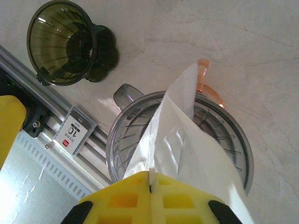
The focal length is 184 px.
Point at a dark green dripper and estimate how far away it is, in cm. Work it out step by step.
Pixel: (70, 42)
Endpoints: (26, 46), (114, 36)
Apparent size = sqrt((114 - 26)^2 + (46 - 36)^2) = 89 px
Physical size: about 12.4 cm
Depth = focal length * physical size / apparent size = 184 * 12.4 / 89 = 25.6 cm
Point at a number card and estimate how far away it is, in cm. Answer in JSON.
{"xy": [75, 128], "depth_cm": 33.3}
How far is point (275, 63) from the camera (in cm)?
24.4
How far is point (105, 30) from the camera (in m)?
0.292
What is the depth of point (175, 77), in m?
0.282
